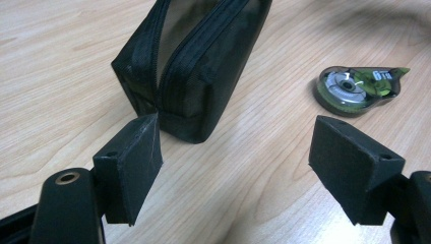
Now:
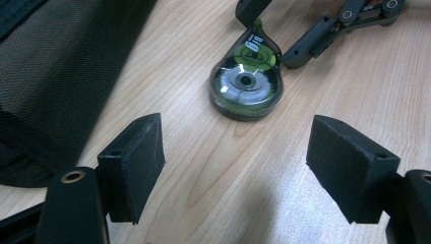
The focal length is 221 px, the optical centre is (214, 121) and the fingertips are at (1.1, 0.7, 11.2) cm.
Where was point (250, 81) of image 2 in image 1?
[351, 87]
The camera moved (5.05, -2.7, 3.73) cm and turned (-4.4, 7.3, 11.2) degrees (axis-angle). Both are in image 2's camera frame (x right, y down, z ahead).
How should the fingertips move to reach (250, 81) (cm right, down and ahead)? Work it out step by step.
Match in image 1: (351, 87)
Lens distortion: small
Corrected for the turn = (351, 87) rotated by (4.4, -7.3, -11.2) degrees = (307, 50)
Disparity in x = 307 - 250 = 57 px
Pixels from centre = 307 - 214 = 93 px
Depth = (focal length * move right - pixels from centre * move ahead) / disparity = (221 * 5.05 - 93 * 3.73) / 57 = (1116.05 - 346.89) / 57 = 769.16 / 57 = 13.5 cm
Right of the camera = (x - centre x) * depth / focal length = (250 - 214) * 13.5 / 221 = 2.2 cm
Down from the camera = (y - centre y) * depth / focal length = (81 - 121) * 13.5 / 221 = -2.4 cm
Offset = (right, down, depth) - fingertips = (2.2, -2.4, 13.5) - (1.1, 0.7, 11.2) = (1.1, -3.1, 2.3) cm
Would closing now pinch that exact spot? no
